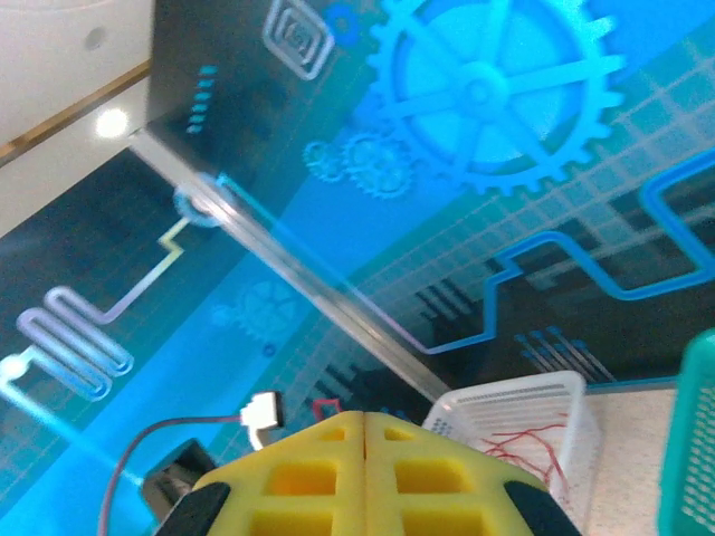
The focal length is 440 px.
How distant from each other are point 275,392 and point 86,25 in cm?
246.9

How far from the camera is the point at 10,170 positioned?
232.0cm

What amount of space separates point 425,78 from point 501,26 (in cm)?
10.7

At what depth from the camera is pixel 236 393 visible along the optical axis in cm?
87.3

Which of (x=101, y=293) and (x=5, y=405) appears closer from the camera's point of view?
(x=5, y=405)

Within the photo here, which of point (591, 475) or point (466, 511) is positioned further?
point (591, 475)

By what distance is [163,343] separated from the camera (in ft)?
2.764

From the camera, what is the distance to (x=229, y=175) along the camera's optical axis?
2.928 feet

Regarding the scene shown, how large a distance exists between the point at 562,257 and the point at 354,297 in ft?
1.596

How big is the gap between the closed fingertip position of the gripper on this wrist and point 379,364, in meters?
0.959

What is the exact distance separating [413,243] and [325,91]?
28.3 cm

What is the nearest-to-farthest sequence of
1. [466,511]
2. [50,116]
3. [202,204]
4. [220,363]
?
[466,511] → [220,363] → [202,204] → [50,116]

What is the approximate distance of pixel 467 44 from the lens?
1.528ft

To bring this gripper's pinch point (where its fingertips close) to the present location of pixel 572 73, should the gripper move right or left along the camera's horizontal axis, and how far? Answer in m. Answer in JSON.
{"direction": "right", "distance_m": 0.211}

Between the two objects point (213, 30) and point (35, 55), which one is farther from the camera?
point (35, 55)

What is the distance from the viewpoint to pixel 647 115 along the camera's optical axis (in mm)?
423

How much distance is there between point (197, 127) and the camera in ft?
2.719

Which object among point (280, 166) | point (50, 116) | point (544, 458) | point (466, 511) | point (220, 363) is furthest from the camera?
point (50, 116)

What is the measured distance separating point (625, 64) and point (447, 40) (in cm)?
17.7

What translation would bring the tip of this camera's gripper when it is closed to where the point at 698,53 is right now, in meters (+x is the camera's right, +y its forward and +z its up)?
(0.288, 0.276, 0.222)

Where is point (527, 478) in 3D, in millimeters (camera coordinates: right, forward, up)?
(25, 64, -30)

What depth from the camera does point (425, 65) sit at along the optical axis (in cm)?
50.9

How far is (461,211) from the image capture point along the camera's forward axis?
638 millimetres

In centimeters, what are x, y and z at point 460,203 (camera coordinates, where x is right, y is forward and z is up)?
(14.6, 62.9, 9.9)

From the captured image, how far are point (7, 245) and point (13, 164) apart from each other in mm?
2059

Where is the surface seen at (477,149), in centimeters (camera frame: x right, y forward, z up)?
(15.0, 55.2, 15.6)

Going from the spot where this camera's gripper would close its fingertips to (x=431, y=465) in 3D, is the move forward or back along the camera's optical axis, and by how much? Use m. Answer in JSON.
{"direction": "back", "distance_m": 0.022}
